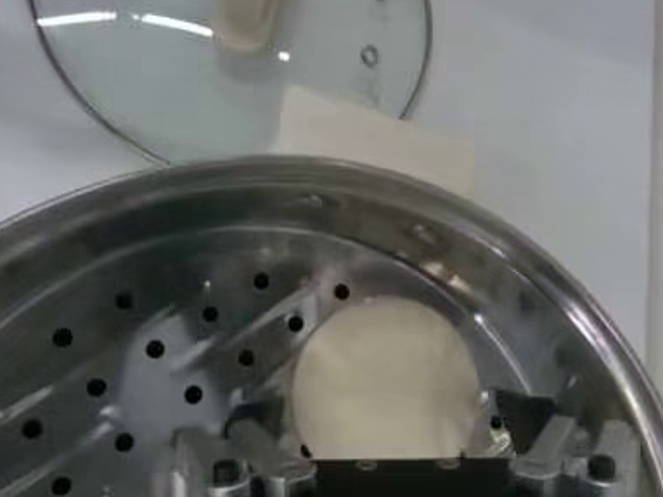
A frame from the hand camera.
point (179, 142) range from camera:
0.392 m
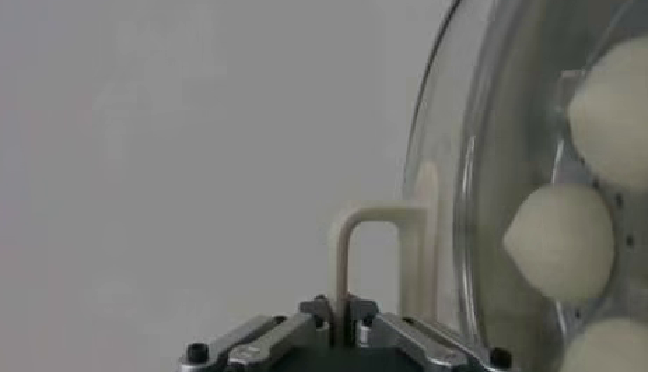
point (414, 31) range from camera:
0.538 m
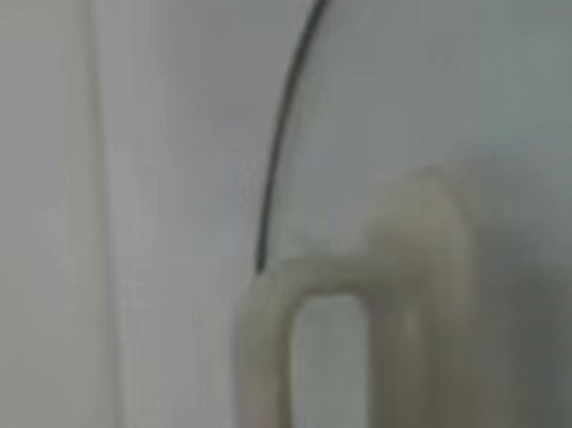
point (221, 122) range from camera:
0.385 m
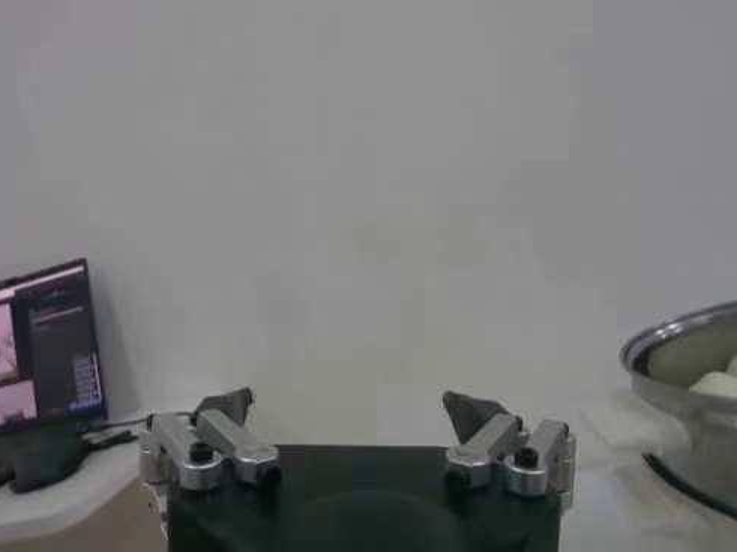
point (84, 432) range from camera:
0.649 m
